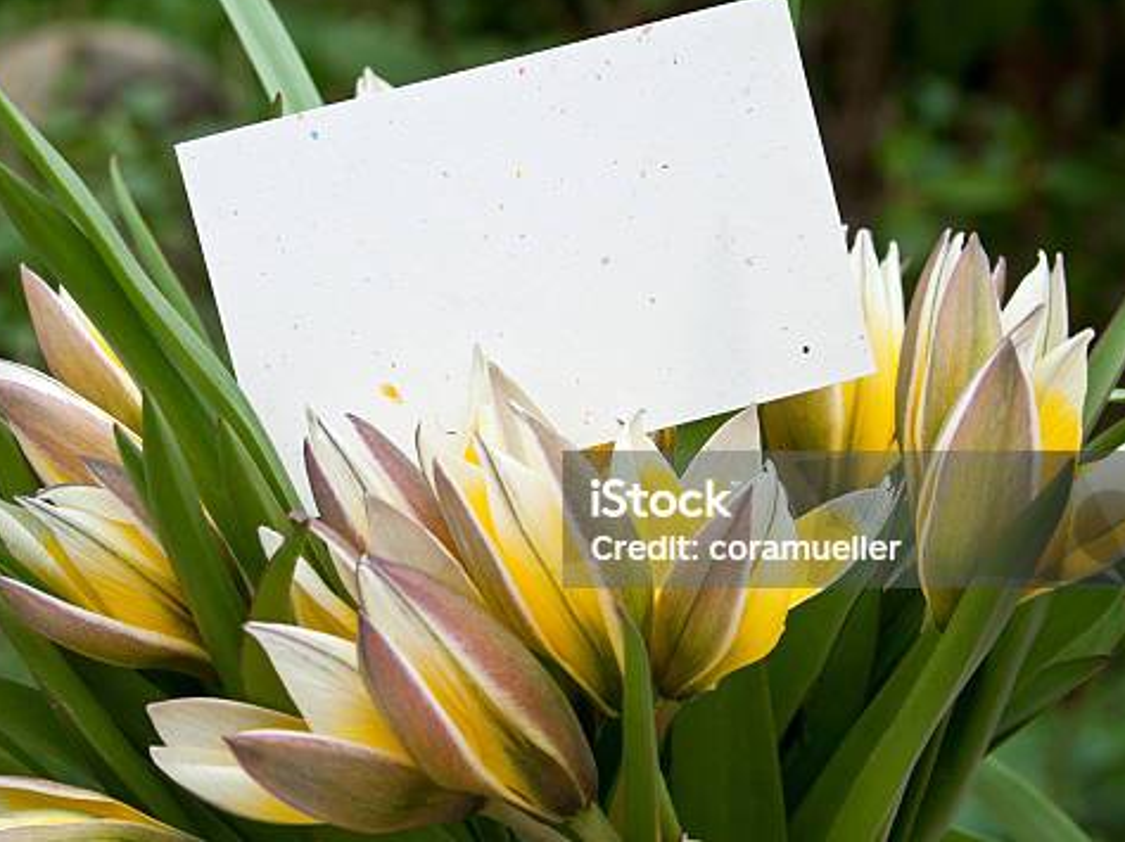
does the long narrow leaf at pixel x=122, y=266 sit further than 0.81 metres away from the lens
Write 1 for yes and 0 for no. 0
depth from camera for the tulip petal at pixel x=976, y=480
Report lengths in metres. 0.353
The white paper card at pixel x=539, y=238 closer than 0.8 metres to the lens? Write 1 for yes and 0 for no. 1
Range to the yellow tulip at pixel x=986, y=411, in metres? 0.350
distance from camera to the spot at pixel x=274, y=406, in metres? 0.395
How far from the long narrow leaf at pixel x=122, y=266 is the yellow tulip at pixel x=986, y=411, in metres? 0.119
How far apart are the white paper card at pixel x=539, y=238 and the tulip petal at pixel x=976, y=480 in real space, point to point, in metres? 0.075
